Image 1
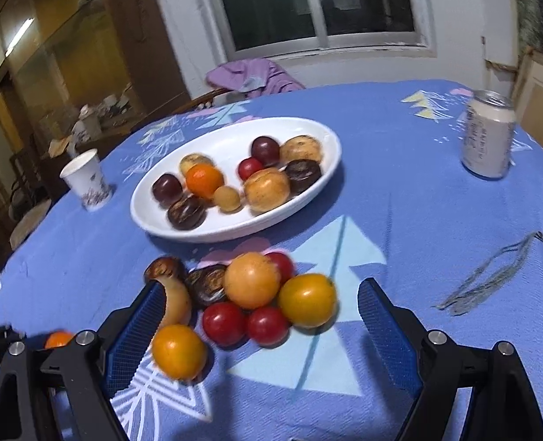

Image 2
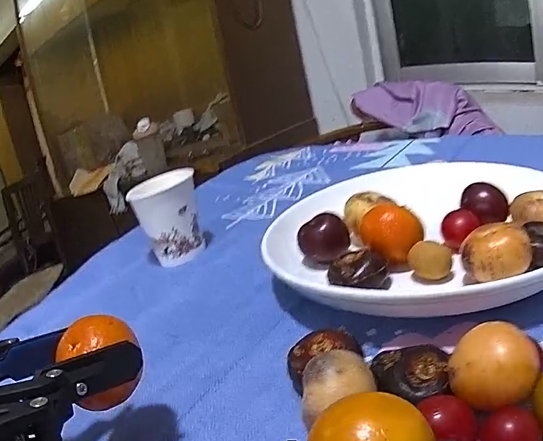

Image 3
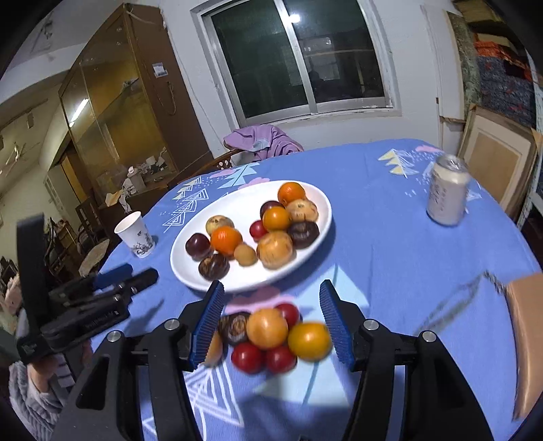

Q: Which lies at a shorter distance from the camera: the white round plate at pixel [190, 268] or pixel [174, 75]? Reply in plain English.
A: In this photo, of the white round plate at pixel [190, 268] and pixel [174, 75], the one closer to the camera is the white round plate at pixel [190, 268].
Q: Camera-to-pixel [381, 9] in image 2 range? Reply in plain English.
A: From where the picture was taken, pixel [381, 9] in image 2 is about 148.3 cm away.
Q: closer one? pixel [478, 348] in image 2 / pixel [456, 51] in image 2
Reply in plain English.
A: Between pixel [478, 348] in image 2 and pixel [456, 51] in image 2, the one more in the foreground is pixel [478, 348] in image 2.
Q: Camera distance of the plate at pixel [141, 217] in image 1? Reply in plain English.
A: The photo places the plate at pixel [141, 217] in image 1 at a depth of 27.1 cm.
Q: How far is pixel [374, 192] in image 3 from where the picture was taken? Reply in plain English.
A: The z-distance from the camera to pixel [374, 192] in image 3 is 34.0 cm.
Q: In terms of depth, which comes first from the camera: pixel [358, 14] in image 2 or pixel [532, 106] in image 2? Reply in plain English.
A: Of pixel [358, 14] in image 2 and pixel [532, 106] in image 2, nearest the camera position is pixel [532, 106] in image 2.
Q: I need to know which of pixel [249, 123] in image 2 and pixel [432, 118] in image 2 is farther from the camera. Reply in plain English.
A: Of pixel [249, 123] in image 2 and pixel [432, 118] in image 2, the more distant from the viewpoint is pixel [249, 123] in image 2.
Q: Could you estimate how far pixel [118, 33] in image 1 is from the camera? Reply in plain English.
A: The estimated depth of pixel [118, 33] in image 1 from the camera is 84.9 cm.
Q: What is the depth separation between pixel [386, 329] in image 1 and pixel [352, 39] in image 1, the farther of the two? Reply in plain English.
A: Relative to the camera, pixel [352, 39] in image 1 is deeper than pixel [386, 329] in image 1 by 105.0 cm.
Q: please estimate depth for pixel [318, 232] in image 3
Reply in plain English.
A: The z-distance from the camera to pixel [318, 232] in image 3 is 26.2 cm.
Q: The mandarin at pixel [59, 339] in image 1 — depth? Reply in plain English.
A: The camera's distance to the mandarin at pixel [59, 339] in image 1 comes out to 17.0 cm.
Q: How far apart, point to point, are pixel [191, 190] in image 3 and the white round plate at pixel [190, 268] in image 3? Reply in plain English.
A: A string stretched from pixel [191, 190] in image 3 to the white round plate at pixel [190, 268] in image 3 would measure 38.2 cm.
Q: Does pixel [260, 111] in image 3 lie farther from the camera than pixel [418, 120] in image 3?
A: Yes.
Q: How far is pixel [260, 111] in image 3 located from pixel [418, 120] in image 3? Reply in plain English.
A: Pixel [260, 111] in image 3 and pixel [418, 120] in image 3 are 112.3 cm apart.
